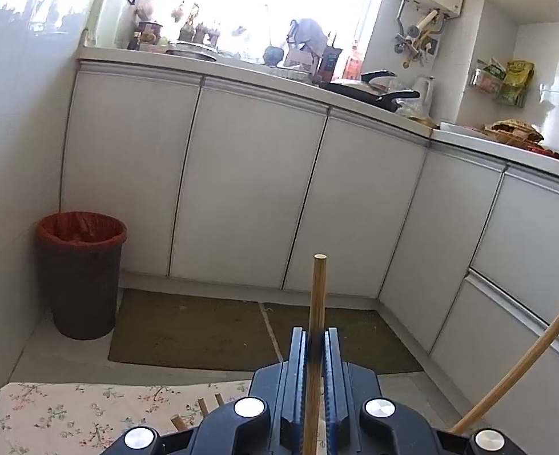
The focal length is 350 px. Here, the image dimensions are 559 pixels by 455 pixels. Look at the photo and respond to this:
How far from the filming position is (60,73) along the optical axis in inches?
29.51

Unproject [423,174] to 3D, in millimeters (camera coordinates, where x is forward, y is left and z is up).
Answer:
(1191, -518, 200)

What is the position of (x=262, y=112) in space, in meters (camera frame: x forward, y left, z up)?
(1.031, 0.057, 0.348)

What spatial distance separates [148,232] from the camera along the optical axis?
108.4 cm

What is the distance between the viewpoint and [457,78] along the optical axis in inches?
56.11

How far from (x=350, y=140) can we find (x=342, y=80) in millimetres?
353

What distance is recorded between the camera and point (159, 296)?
1.165 metres

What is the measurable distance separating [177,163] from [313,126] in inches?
17.18

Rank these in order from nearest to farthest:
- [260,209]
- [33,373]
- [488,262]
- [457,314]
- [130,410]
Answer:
[130,410] < [33,373] < [488,262] < [457,314] < [260,209]

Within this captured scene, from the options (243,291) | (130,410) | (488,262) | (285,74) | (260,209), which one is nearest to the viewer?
(130,410)

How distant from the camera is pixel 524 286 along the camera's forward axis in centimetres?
71.1

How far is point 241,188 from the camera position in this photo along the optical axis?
1.101 m

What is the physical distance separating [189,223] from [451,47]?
59.24 inches

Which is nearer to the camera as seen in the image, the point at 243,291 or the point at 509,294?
the point at 509,294

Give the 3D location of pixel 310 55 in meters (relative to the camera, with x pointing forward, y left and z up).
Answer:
(1.426, -0.122, 0.763)

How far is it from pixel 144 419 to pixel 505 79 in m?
1.793

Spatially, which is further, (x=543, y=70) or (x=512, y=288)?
(x=543, y=70)

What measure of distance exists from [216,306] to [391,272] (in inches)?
26.46

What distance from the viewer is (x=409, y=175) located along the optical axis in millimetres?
1204

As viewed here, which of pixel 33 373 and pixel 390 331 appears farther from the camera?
pixel 390 331

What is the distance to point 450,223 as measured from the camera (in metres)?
1.022

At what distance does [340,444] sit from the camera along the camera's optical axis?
6.7 centimetres

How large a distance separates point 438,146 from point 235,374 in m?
0.998
